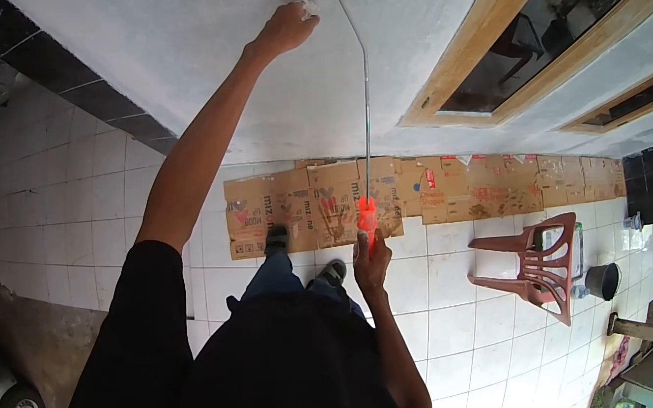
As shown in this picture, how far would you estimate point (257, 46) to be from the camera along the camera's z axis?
1.206ft

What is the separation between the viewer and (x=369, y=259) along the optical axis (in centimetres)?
52.2

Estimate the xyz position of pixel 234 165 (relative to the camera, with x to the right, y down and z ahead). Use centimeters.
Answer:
(-49.6, -20.8, 157.9)

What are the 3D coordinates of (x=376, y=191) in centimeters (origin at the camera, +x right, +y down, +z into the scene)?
(26.4, -6.3, 157.3)

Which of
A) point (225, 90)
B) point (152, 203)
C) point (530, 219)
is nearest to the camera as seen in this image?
point (152, 203)

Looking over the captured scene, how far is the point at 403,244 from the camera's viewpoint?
156.1 centimetres

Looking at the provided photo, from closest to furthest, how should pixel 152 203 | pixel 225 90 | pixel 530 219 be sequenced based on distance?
pixel 152 203, pixel 225 90, pixel 530 219

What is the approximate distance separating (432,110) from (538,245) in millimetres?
786

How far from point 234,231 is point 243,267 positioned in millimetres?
192

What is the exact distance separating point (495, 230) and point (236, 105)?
166.0 cm

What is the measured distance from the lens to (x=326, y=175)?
158.6cm

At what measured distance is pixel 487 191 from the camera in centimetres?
159.7

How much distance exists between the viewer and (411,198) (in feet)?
5.224

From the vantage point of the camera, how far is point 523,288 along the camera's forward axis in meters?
1.137

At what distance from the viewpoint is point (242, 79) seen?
1.144 ft

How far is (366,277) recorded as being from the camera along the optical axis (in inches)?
20.69

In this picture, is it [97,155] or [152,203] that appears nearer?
[152,203]

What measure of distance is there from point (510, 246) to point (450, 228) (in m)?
0.388

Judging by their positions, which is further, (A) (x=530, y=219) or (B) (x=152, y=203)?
(A) (x=530, y=219)

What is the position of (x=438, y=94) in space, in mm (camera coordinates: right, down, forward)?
(351, -336, 851)

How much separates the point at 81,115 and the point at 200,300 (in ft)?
5.584

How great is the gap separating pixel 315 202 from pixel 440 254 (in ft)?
2.408
